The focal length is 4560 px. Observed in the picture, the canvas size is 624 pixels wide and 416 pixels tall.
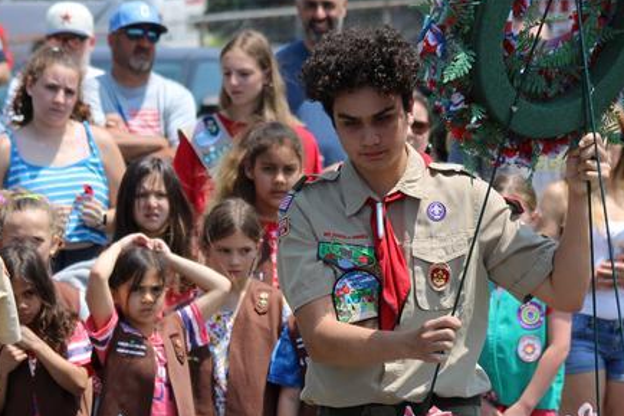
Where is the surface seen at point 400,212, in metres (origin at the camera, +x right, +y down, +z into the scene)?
(0.24, 0.01, 12.42)

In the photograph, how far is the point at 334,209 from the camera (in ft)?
40.8

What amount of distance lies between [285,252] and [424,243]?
0.39 meters

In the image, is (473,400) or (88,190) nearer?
(473,400)

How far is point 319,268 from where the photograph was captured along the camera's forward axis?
12319 millimetres

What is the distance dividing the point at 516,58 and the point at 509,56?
0.07 feet

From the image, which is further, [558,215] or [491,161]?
[558,215]

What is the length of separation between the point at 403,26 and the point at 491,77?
60752 millimetres

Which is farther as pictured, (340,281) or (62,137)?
(62,137)

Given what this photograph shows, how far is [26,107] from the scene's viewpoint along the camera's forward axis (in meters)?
19.2

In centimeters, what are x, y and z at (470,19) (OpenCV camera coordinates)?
(42, -50, 1218)

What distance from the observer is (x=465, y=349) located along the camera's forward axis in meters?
12.4

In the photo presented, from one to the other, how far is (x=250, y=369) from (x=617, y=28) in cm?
426

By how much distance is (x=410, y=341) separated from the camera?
38.6 ft

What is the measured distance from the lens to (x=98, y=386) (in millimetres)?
15912

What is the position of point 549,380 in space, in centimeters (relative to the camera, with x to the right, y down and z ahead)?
(90, 65, 1724)

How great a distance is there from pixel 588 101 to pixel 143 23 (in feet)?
29.1

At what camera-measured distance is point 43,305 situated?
15885mm

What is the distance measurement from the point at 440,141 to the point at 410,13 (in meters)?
52.9

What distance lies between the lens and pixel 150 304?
15.9 m

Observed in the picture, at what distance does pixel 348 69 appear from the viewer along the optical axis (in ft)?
40.0
